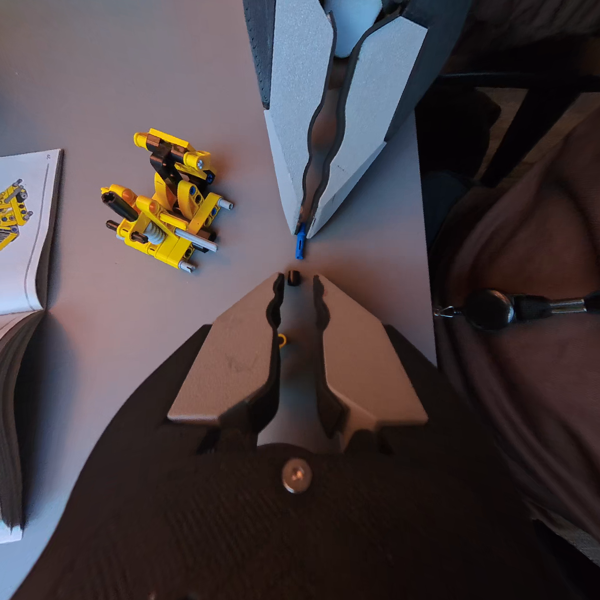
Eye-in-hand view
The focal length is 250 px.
How far away from the viewer does the spot at column 29, row 257 sit (cm)? Roughly is fine. Answer: 16 cm
Is the camera more than 40 cm away from the spot at column 520, row 273? Answer: no
The spot at column 321, row 249 vs the spot at column 344, row 316: is the first one nearer the camera? Answer: no
Verify: the spot at column 586, row 383 has smaller depth from the camera than the spot at column 61, row 15. Answer: yes
